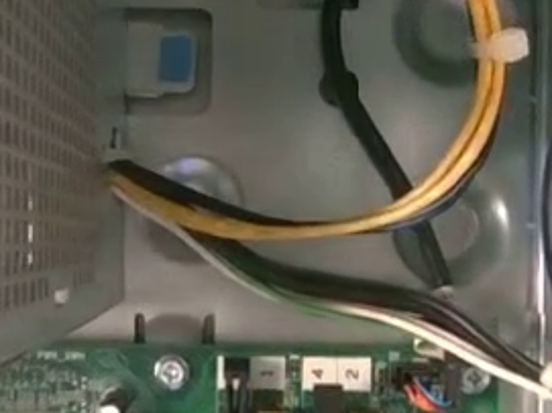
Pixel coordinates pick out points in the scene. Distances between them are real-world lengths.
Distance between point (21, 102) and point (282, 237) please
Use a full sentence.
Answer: The straight-line distance between point (21, 102) and point (282, 237) is 70 millimetres.
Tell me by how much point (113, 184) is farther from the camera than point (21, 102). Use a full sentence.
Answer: Point (113, 184) sits deeper in the scene than point (21, 102), by 74 millimetres.
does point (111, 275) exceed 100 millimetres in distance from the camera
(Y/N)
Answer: Y.
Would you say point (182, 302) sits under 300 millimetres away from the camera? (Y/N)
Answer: Y.
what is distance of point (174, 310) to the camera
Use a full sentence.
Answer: The distance from the camera to point (174, 310) is 202 millimetres.
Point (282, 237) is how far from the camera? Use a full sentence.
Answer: In camera coordinates, point (282, 237) has a depth of 164 millimetres.
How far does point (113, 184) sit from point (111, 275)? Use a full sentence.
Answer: Measured point to point, point (111, 275) and point (113, 184) are 21 millimetres apart.
